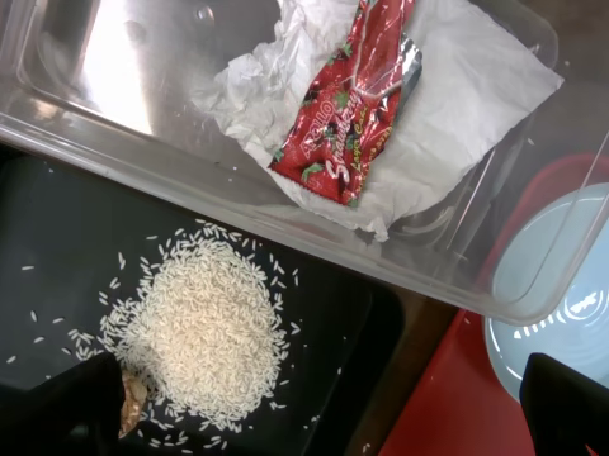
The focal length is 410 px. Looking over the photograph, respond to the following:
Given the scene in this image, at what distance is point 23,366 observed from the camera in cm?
27.4

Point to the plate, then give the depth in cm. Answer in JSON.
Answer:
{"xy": [604, 291], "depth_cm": 30.8}

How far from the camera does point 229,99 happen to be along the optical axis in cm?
23.9

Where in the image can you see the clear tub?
[111, 141]

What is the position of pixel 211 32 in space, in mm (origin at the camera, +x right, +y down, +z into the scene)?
(-56, -117, 249)

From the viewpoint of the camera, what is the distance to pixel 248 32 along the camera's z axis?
0.822ft

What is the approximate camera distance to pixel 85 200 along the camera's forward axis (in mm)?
260

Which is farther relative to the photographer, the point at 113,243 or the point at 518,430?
the point at 518,430

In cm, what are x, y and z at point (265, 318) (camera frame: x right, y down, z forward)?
(-2.6, 6.2, 28.4)

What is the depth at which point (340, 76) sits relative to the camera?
0.23 meters

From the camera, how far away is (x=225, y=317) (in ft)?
0.92

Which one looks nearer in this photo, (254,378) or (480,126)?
(480,126)

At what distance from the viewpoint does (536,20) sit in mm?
260

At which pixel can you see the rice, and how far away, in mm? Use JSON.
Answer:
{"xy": [204, 335], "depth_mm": 281}

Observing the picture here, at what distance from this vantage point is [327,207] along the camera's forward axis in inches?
9.62

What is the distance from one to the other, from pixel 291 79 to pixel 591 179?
166mm

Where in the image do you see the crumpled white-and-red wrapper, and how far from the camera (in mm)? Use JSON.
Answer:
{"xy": [350, 107], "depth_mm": 236}

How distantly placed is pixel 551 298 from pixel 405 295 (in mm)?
117

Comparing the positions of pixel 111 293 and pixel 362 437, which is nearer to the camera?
pixel 111 293

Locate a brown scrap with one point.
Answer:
(132, 399)

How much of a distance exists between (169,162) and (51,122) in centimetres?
6.7

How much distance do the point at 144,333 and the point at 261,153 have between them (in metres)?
0.14
